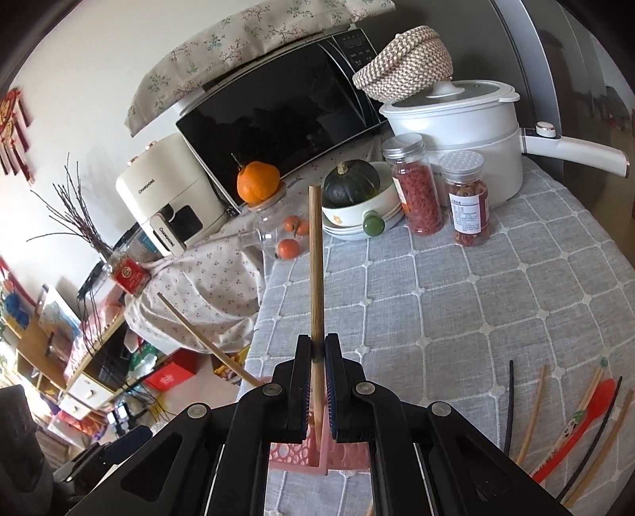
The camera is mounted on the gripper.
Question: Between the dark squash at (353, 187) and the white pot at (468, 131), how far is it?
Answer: 198 mm

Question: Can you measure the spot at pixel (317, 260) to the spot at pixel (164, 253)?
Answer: 601 mm

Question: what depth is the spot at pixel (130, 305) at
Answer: 569 mm

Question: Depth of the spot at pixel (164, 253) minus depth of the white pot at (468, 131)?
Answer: 337 mm

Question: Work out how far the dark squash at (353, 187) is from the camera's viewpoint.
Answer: 363 mm

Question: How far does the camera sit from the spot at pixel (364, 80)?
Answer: 271 mm

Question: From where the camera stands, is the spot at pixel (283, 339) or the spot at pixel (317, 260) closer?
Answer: the spot at pixel (317, 260)

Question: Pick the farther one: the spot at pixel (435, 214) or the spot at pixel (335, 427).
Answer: the spot at pixel (435, 214)

